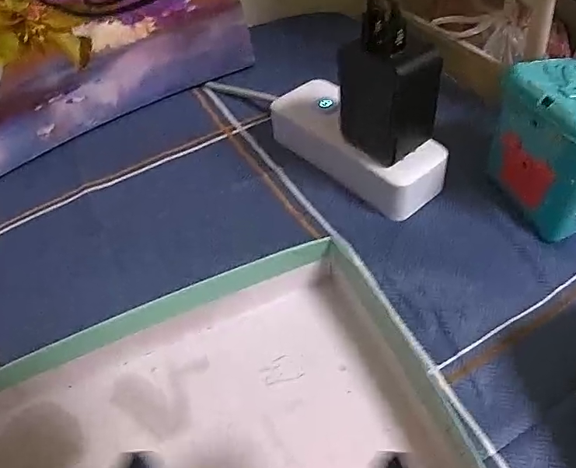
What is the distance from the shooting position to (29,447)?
19.2 centimetres

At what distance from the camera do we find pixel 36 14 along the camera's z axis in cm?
30.1

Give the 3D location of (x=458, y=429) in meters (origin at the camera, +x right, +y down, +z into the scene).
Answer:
(0.066, 0.071, 0.161)

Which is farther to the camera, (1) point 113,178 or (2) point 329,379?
(1) point 113,178

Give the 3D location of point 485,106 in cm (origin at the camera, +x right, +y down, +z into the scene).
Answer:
(15.8, -10.9, 35.6)

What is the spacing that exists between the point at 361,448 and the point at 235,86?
305mm

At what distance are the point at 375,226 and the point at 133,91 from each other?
9.05 inches

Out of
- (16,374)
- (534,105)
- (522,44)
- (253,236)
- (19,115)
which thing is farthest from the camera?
(522,44)

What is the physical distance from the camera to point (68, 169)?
33.6 centimetres

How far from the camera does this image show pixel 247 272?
0.221 meters

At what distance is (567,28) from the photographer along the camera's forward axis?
1.664 feet

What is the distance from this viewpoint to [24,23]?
0.300 meters

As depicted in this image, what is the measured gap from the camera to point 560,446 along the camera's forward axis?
0.177 meters

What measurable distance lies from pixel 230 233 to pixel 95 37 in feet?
0.671

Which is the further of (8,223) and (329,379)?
(8,223)

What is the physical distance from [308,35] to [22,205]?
12.16 inches

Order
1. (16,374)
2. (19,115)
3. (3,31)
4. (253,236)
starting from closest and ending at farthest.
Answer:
1. (16,374)
2. (253,236)
3. (3,31)
4. (19,115)

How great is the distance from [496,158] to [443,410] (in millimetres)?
173

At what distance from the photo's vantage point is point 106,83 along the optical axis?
355 mm

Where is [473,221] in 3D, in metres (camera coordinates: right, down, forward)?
(0.109, -0.011, 0.269)

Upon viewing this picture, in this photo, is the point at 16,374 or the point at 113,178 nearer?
the point at 16,374

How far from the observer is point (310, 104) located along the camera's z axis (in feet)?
1.013

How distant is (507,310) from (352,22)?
14.40 inches
